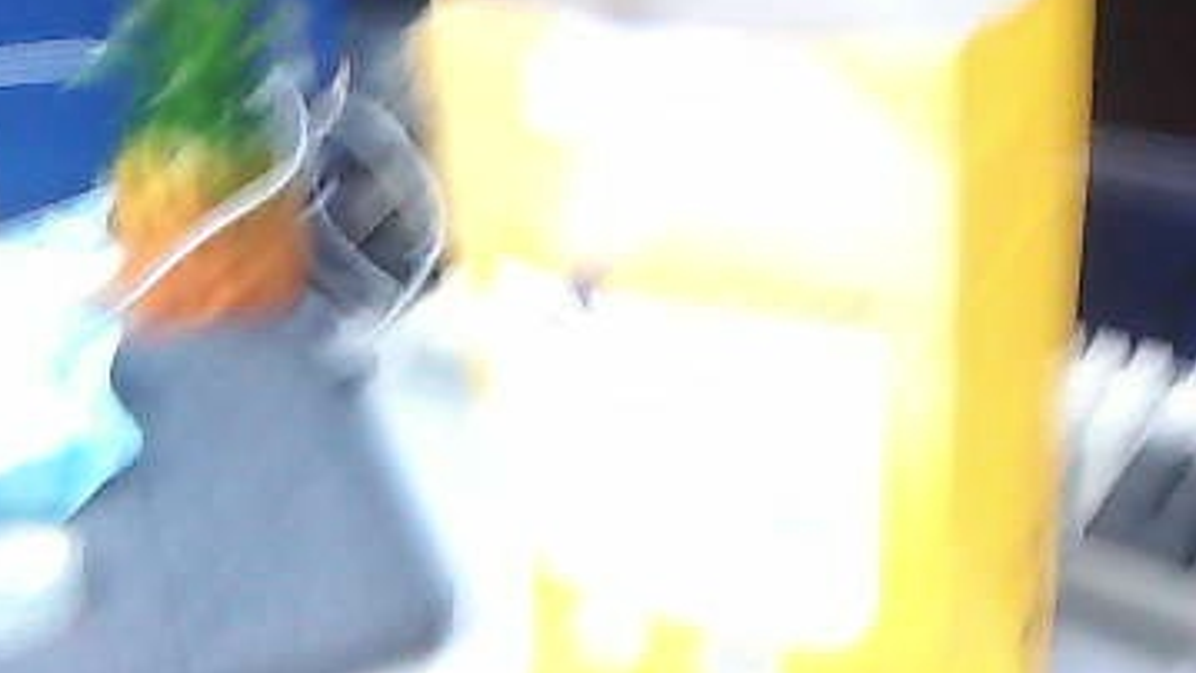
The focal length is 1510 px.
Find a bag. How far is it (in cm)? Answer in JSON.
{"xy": [797, 401], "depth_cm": 38.3}
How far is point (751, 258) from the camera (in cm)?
37.2
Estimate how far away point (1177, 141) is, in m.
0.550
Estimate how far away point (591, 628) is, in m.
0.452
